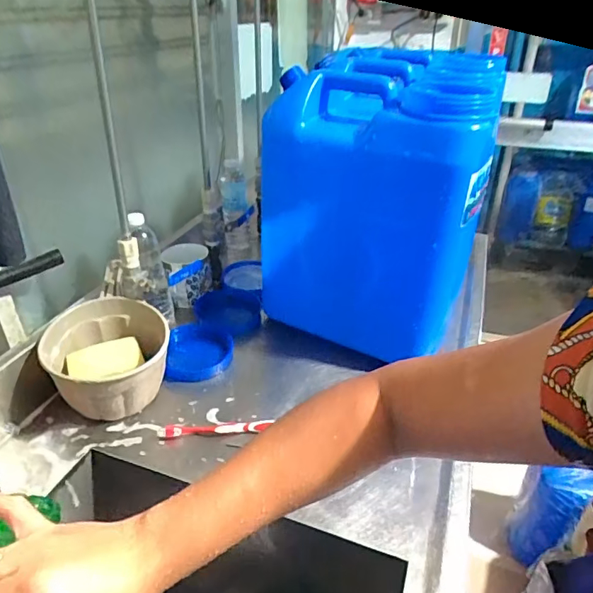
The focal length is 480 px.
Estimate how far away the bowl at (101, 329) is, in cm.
69.0
